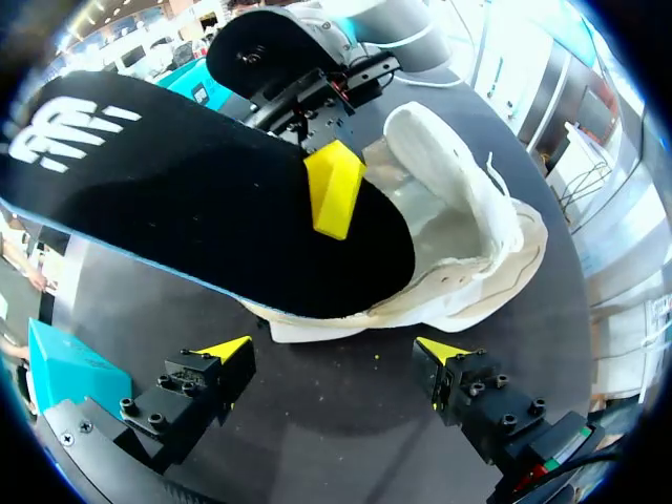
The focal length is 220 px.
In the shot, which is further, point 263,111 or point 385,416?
point 385,416

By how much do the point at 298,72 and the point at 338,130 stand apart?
65 mm

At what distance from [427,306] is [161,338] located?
0.277 m

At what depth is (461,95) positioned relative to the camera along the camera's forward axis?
0.350 meters

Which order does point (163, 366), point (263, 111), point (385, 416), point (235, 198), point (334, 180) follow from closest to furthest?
point (235, 198) → point (334, 180) → point (263, 111) → point (385, 416) → point (163, 366)

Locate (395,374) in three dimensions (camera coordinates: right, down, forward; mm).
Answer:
(52, 99, 165)

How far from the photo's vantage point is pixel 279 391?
0.166 metres

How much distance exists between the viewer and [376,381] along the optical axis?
0.537 ft

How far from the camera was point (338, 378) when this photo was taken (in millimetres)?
167

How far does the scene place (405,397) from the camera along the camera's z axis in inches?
6.10

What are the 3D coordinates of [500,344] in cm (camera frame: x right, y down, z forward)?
(16.3, 8.6, 16.0)

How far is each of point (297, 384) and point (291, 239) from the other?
0.144 metres

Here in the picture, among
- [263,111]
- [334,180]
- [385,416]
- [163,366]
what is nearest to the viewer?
[334,180]

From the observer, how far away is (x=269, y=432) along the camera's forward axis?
0.149 meters

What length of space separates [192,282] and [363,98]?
9.60 inches

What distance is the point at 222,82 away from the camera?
101 mm

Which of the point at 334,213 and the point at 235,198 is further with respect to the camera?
the point at 334,213

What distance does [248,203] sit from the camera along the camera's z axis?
0.072 metres

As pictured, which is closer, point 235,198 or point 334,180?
point 235,198

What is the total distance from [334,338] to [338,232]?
0.383 feet

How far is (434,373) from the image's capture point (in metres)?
0.077

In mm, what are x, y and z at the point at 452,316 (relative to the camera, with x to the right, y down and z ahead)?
(93, 47, 154)
